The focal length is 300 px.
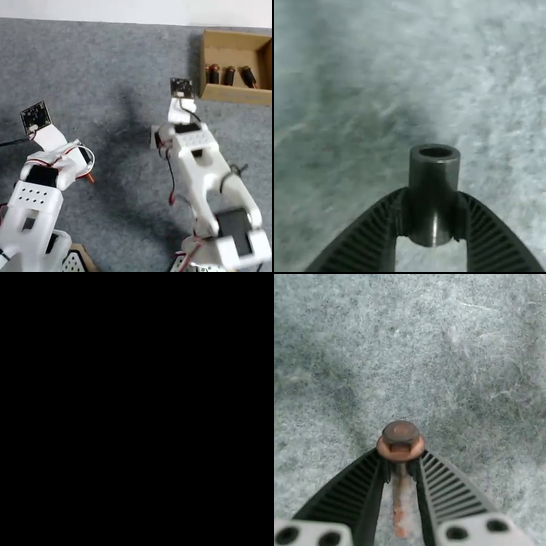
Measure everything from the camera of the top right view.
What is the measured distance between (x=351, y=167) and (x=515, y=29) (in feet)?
0.33

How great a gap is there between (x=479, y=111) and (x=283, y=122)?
9.7 cm

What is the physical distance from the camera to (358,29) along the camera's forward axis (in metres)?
0.15

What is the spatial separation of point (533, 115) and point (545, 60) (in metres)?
0.03

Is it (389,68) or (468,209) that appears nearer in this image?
(468,209)

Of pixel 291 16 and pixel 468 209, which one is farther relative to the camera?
pixel 291 16

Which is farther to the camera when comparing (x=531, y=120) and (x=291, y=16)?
(x=291, y=16)

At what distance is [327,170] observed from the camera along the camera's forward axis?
0.16 m

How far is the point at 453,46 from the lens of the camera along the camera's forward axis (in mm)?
139

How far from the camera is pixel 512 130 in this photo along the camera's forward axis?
0.14 metres

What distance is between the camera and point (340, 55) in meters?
0.15

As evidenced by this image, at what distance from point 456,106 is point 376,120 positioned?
3.9 centimetres

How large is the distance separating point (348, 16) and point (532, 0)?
85 mm

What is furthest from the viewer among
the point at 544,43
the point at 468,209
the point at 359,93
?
the point at 359,93

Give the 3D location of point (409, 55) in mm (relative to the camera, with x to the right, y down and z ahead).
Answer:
(0, -38, 144)

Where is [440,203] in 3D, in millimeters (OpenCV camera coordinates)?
(11, 25, 110)

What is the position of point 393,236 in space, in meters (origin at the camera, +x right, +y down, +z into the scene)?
(-0.005, 0.033, 0.101)

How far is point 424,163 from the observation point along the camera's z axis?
0.348 ft

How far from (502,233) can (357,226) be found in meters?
0.05

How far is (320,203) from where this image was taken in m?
0.16

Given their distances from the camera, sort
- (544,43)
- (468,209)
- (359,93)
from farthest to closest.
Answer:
(359,93) → (544,43) → (468,209)

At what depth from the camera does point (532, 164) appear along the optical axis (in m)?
0.13

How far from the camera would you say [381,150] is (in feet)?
0.49
